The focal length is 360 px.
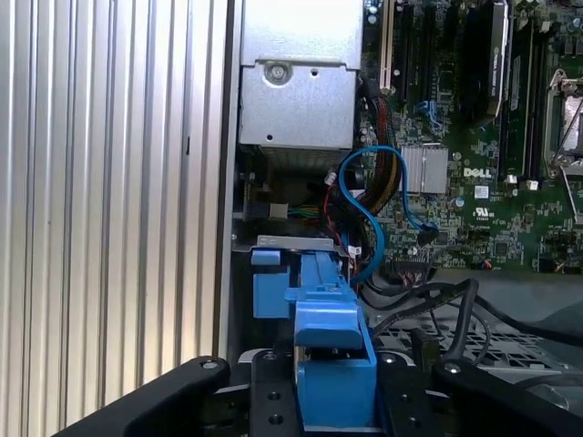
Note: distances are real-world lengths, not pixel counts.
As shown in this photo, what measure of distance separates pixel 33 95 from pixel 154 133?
0.131m

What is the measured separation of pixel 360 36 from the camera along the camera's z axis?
0.196 m

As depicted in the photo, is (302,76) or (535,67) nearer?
(302,76)

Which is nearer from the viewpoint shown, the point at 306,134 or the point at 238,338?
the point at 306,134

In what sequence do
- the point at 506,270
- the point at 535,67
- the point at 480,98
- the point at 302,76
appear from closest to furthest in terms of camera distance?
the point at 302,76, the point at 480,98, the point at 535,67, the point at 506,270

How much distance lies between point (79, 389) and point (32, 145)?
0.258 meters

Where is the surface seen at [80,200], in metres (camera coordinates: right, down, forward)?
(-0.217, -0.023, 0.365)

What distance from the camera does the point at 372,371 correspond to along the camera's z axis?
10.3 cm

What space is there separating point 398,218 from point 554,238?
0.497ft

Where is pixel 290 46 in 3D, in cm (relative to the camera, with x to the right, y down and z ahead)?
(-0.1, -9.6, 19.5)

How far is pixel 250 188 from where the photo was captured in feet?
0.746

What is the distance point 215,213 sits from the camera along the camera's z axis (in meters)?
0.367

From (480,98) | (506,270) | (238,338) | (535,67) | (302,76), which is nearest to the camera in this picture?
(302,76)

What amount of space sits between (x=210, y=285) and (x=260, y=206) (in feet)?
0.564

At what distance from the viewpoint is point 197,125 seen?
1.196 feet

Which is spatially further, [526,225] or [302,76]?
[526,225]

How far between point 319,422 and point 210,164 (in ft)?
0.992

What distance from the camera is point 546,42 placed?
0.323m

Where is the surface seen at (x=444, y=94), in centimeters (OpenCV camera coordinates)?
(14.2, -12.1, 33.5)

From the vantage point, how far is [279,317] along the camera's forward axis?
20.9 cm

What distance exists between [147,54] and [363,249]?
291 millimetres

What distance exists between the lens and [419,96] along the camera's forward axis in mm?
336

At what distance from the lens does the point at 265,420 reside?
0.264 ft
